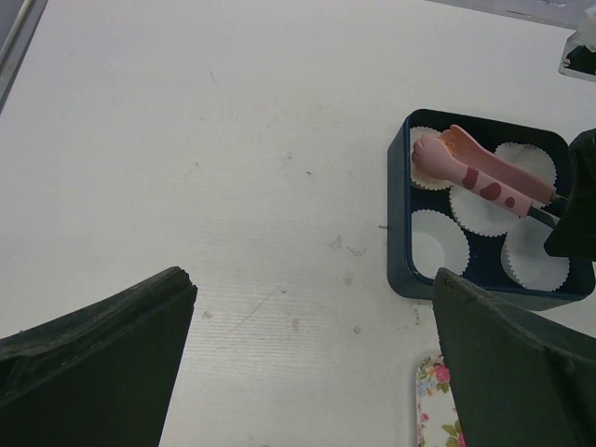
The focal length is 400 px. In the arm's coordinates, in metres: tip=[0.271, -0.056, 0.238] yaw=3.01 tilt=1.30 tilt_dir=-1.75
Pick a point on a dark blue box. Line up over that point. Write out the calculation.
Dark blue box: pixel (494, 132)
Spot straight below the gripper: (270, 349)
Offset right in the image: about 0.225 m
Offset up in the image: about 0.233 m
Image right, in the arm's axes = (cos(yaw), sin(yaw)) = (cos(3.01), sin(3.01)) = (-0.991, 0.131)
Image up, in the arm's axes = (-sin(yaw), cos(yaw)) = (-0.131, -0.991)
Move = offset right * image right + offset up * image up = 0.225 * (-0.991, 0.131) + 0.233 * (-0.131, -0.991) = (-0.253, -0.201) m
New position = tip + move = (0.271, -0.056) + (-0.253, -0.201) = (0.018, -0.257) m
Length of the move = sqrt((-0.253)^2 + (-0.201)^2) = 0.323 m
Already lined up (within 0.02 m)? 0.323 >= 0.02, so no
